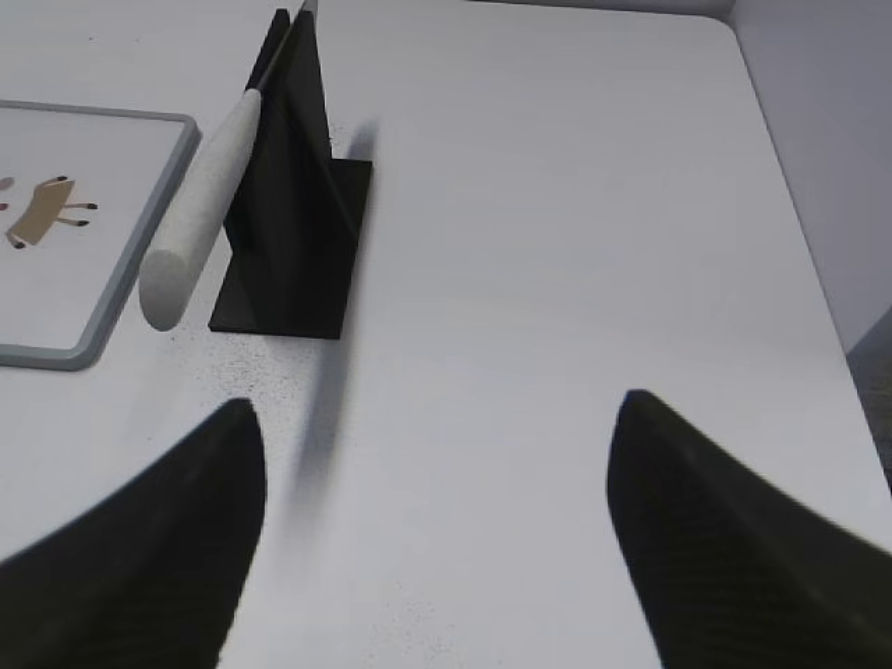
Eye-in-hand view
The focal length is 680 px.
If you covered the left half of this photo with your hand, would most of the stand @ (300, 209) still be visible? -> no
If this photo were placed immediately to the right of another photo, would the stand @ (300, 209) be closer to the join than to this photo's outer edge? -> yes
